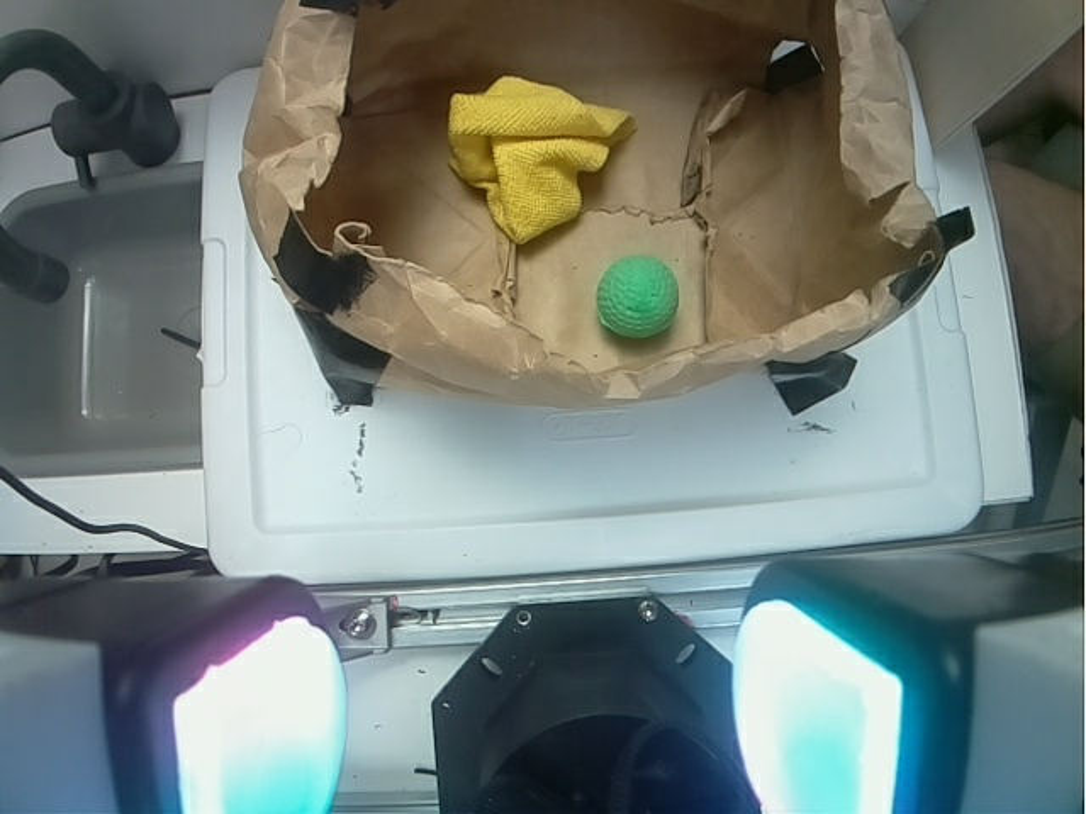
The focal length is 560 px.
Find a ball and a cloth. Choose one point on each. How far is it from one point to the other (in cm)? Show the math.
Ball: at (638, 287), depth ≈ 26.0 cm
Cloth: at (521, 136), depth ≈ 25.9 cm
Difference in the image plane ≈ 9.0 cm
Depth difference = 26.0 − 25.9 = 0.1 cm
Straight-line distance = √(difference in the image plane² + depth difference²) = √(9.0² + 0.1²) = 9.0 cm
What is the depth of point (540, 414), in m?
0.288
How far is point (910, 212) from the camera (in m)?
0.172
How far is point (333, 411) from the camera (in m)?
0.292
